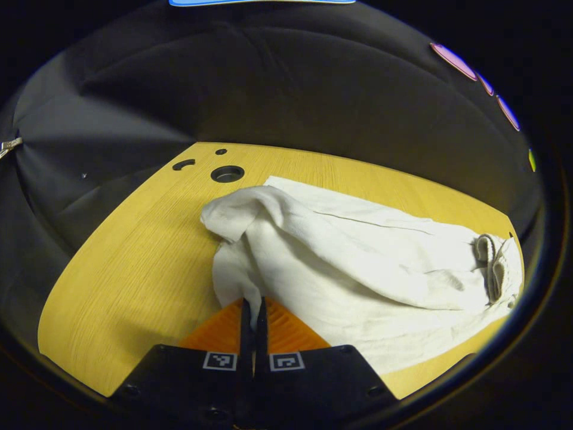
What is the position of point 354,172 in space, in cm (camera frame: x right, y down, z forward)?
(13.0, -8.8, 33.5)

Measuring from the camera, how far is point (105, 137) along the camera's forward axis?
257 mm

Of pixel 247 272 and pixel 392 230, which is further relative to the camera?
pixel 392 230

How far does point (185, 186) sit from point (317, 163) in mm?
234

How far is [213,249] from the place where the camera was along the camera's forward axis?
18.0 cm

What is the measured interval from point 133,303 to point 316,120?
38.8cm

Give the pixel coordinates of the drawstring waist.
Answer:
(491, 269)

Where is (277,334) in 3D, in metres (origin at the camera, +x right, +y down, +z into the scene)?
(-0.002, 0.073, 0.086)

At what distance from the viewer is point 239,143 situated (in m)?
0.377

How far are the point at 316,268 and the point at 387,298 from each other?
0.079 m

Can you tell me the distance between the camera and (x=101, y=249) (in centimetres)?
14.8

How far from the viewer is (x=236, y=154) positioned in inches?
13.84

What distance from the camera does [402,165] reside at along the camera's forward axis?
13.56 inches

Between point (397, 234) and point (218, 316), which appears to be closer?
point (218, 316)

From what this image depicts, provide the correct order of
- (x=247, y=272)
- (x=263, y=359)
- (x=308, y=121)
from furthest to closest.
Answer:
(x=308, y=121) > (x=247, y=272) > (x=263, y=359)

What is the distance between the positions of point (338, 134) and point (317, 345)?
1.153ft

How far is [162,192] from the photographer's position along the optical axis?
245 millimetres
